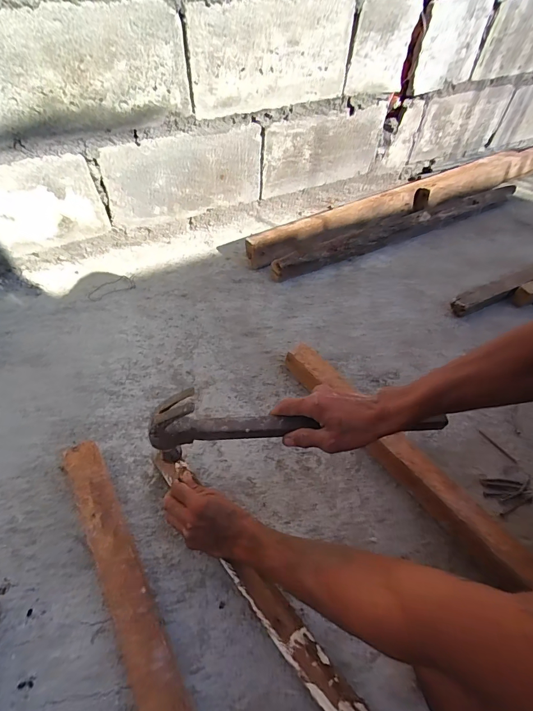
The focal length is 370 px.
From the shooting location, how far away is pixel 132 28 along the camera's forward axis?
0.65 metres

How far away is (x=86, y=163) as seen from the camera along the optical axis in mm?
763

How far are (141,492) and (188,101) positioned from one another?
2.533 ft

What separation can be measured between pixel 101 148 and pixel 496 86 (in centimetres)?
120.4

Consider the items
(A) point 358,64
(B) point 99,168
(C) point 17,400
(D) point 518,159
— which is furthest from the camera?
(D) point 518,159

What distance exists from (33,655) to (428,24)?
141.4 centimetres

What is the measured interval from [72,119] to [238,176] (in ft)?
1.25

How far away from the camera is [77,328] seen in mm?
770

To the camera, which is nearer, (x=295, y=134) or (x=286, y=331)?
(x=286, y=331)

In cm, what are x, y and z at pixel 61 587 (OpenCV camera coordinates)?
(-27.6, 31.3, 49.3)

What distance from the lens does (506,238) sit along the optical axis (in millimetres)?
1051

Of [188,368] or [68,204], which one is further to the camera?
[68,204]

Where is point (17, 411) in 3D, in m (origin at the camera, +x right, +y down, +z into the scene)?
(-0.436, 0.099, 0.641)

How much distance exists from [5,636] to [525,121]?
1977 millimetres

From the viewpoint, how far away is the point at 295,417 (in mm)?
425

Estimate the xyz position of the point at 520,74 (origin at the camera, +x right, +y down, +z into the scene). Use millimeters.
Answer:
(814, -900, 1172)

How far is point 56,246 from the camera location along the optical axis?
0.86 metres

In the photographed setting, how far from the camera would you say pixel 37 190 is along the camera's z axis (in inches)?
29.85

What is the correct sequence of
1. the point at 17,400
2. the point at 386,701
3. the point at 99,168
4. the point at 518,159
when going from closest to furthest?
the point at 386,701
the point at 17,400
the point at 99,168
the point at 518,159

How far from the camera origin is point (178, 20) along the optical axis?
2.187ft

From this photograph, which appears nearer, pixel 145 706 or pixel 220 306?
pixel 145 706

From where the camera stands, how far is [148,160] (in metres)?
0.81

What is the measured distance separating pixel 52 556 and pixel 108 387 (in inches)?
11.03
